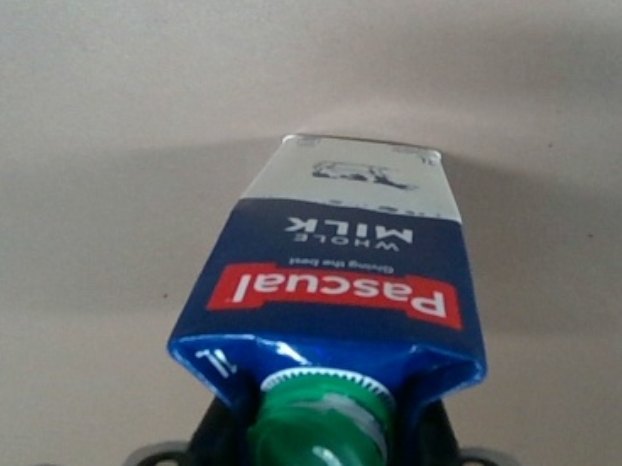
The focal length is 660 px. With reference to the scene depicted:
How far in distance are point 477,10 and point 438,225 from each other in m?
0.140

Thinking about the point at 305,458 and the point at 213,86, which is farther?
the point at 213,86

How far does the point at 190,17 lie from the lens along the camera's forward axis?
302 millimetres

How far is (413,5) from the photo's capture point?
0.290 metres

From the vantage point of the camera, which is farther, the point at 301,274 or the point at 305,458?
the point at 301,274

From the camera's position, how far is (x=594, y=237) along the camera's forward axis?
0.318 metres

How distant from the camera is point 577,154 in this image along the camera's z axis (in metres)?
0.305

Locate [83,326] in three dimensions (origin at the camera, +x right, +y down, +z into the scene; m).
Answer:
(-0.120, 0.049, 0.363)

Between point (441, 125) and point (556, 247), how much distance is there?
0.282 ft

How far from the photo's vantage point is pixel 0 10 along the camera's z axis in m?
0.311

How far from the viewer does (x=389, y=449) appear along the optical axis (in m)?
0.134

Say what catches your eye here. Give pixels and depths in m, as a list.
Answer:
- green cap [325, 463]: 0.129 m
- carton [332, 287]: 0.152 m

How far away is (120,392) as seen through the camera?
0.375 metres

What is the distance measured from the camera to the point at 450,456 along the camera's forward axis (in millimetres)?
125

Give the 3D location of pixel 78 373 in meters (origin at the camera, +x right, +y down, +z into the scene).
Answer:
(-0.125, 0.076, 0.373)

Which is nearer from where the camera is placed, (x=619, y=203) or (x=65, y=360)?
(x=619, y=203)

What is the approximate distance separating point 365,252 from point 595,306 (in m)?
0.210

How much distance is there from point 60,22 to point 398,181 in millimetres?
182
